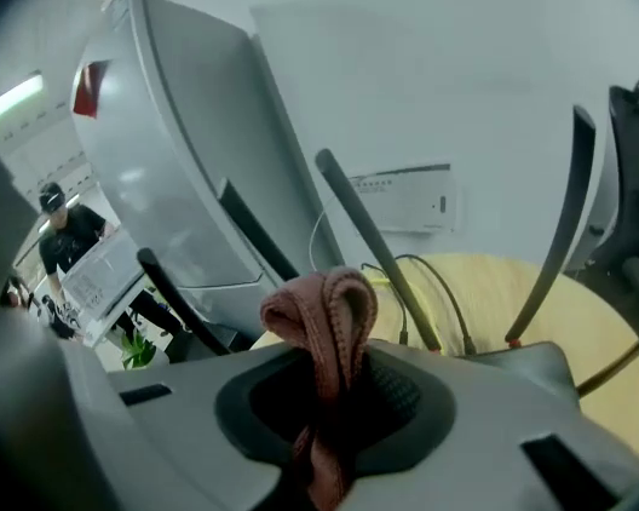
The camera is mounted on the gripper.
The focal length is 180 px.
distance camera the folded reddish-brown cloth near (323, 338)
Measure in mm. 82
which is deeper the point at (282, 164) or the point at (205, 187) point at (282, 164)
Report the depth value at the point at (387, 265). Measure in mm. 101
